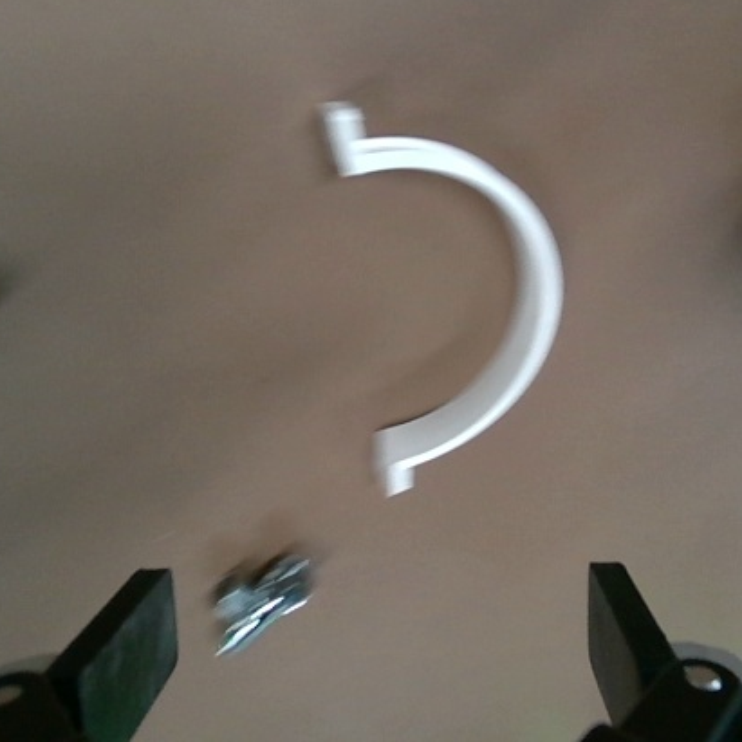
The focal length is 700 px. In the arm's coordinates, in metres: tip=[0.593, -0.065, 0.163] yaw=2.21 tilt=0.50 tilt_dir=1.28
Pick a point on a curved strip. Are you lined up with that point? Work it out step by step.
Curved strip: at (407, 445)
Spot straight below the gripper: (282, 287)
Offset right in the picture ~ 0.049 m
Offset up in the picture ~ -0.089 m
Picture right, in the arm's axes = (cos(yaw), sin(yaw)) = (cos(2.21), sin(2.21)) = (-0.597, 0.803)
Picture up, in the arm's axes = (-sin(yaw), cos(yaw)) = (-0.803, -0.597)
Move = offset right * picture right + offset up * picture up = 0.049 * (-0.597, 0.803) + (-0.089) * (-0.803, -0.597) = (0.042, 0.092) m
Goal = tip + move = (0.593, -0.065) + (0.042, 0.092) = (0.635, 0.027) m
Length of the move = sqrt(0.042**2 + 0.092**2) = 0.101 m
Lined up (within 0.02 m)? 0.101 >= 0.02, so no
